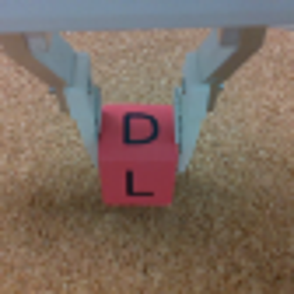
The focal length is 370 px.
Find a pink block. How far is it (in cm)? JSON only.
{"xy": [138, 148], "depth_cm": 15.9}
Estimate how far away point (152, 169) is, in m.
0.162
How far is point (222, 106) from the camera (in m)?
0.247
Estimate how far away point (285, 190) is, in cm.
20.3
